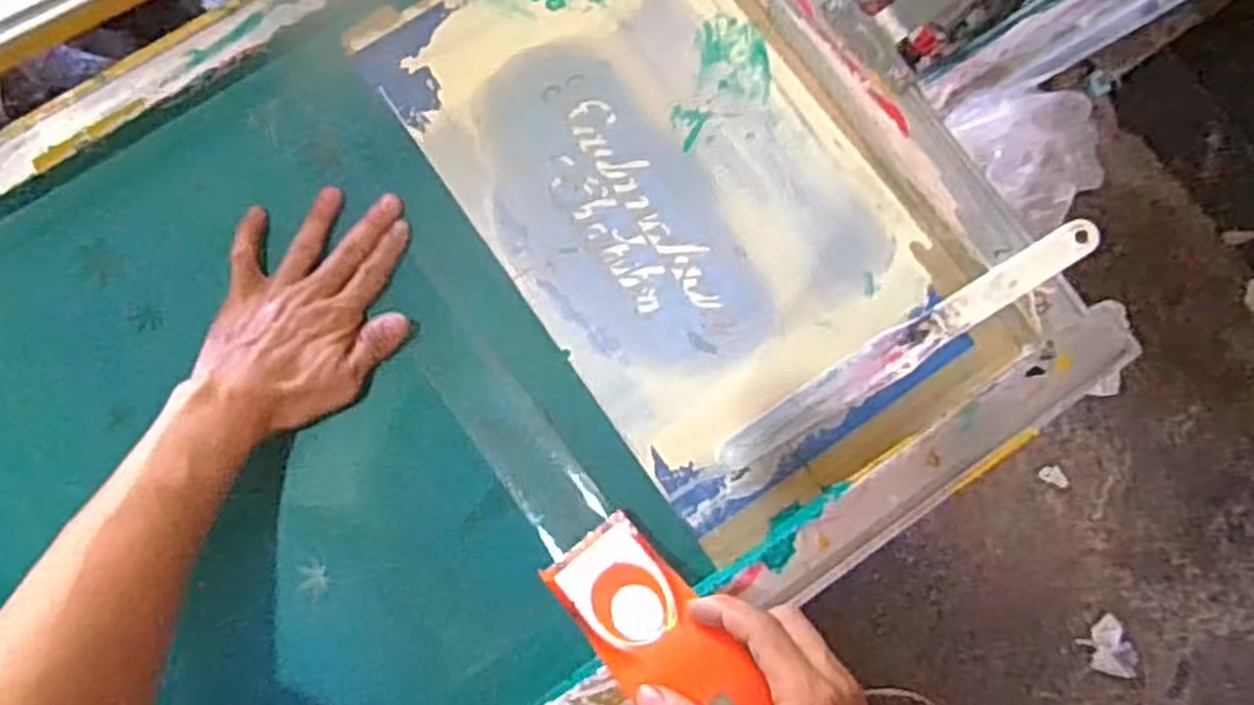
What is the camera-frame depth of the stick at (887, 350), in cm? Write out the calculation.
Edge pixels: (722, 470), (1093, 223)
True size across the line of sight ≈ 28.9 cm
Size in the image = √((1093 − 722)² + (470 − 223)²) = 446 px
Focal length ≈ 870 px
Depth = focal length × true size / size in the image = 870 × 28.9 / 446 = 56.4 cm
